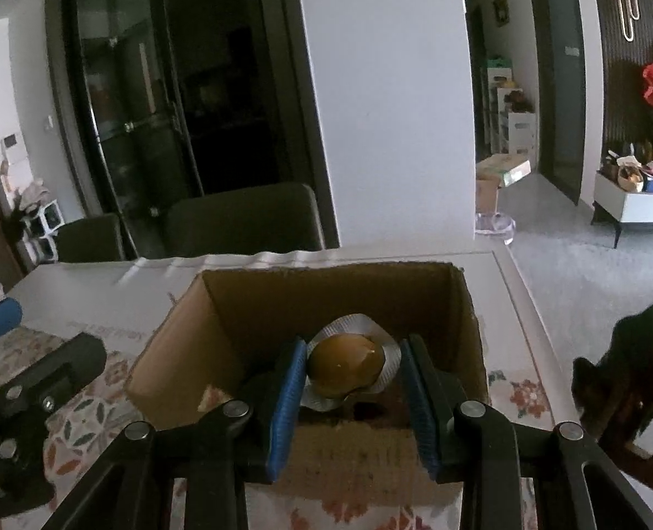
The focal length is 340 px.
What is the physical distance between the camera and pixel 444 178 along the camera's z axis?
4.134 ft

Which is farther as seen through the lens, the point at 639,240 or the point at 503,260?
the point at 639,240

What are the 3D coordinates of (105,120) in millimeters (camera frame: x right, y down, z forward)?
(-1282, -801, 1508)

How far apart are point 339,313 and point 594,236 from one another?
89.43 inches

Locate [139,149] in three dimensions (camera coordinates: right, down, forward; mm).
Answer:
(-1037, -612, 1578)

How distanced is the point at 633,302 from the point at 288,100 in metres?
1.944

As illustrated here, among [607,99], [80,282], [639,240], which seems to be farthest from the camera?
[639,240]

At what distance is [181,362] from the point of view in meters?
0.263

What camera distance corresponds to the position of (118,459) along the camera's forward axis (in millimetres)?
59

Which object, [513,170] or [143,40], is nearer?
[143,40]

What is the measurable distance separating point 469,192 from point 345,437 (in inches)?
51.58

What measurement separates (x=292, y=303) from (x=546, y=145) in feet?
11.104

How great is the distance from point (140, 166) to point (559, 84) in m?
3.297

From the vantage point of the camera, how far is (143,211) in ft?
5.868

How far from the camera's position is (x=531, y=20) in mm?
2143

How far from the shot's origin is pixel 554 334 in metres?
1.204

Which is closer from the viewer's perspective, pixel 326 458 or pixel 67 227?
pixel 326 458

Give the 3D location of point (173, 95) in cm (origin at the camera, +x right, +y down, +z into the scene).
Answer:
(-75.0, -79.9, 136.6)

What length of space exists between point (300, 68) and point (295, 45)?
3.81 inches

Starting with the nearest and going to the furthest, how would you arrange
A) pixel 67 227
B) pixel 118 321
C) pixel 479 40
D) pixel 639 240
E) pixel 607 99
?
pixel 118 321
pixel 67 227
pixel 607 99
pixel 639 240
pixel 479 40

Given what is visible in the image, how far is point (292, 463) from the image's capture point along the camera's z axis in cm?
18.9

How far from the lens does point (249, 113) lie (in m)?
1.455

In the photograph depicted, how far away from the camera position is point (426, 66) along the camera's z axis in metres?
1.041
